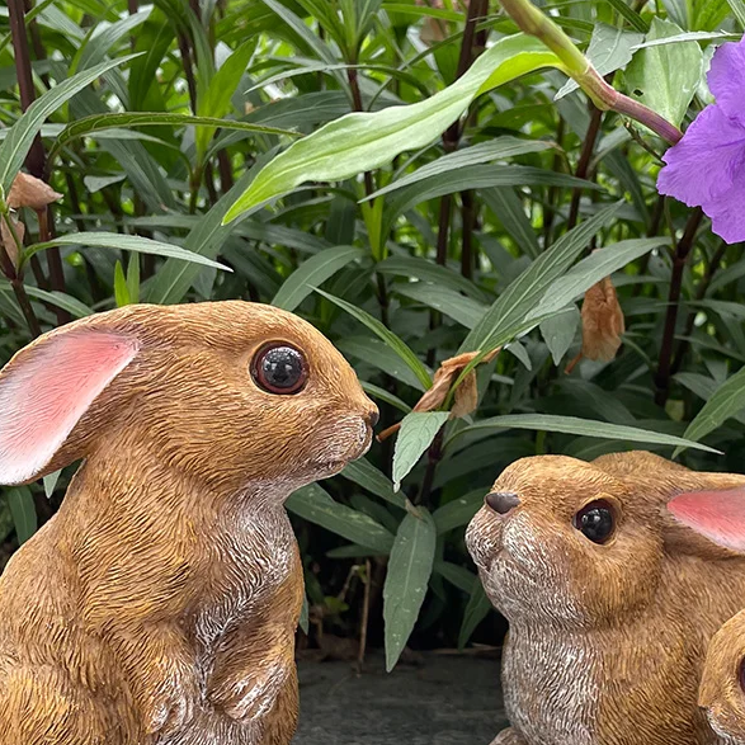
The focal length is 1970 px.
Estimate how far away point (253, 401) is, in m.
0.443
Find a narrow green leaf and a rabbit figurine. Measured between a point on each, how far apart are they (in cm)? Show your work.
Narrow green leaf: at (388, 126), depth ≈ 38.3 cm
Rabbit figurine: at (149, 592), depth ≈ 44.0 cm
Difference across the image ≈ 11.0 cm
Depth difference = 44.0 - 38.3 = 5.7 cm
Straight-line distance = √(difference across the image² + depth difference²) = √(11.0² + 5.7²) = 12.4 cm
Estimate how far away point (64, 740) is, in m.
0.437
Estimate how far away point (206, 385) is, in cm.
44.2
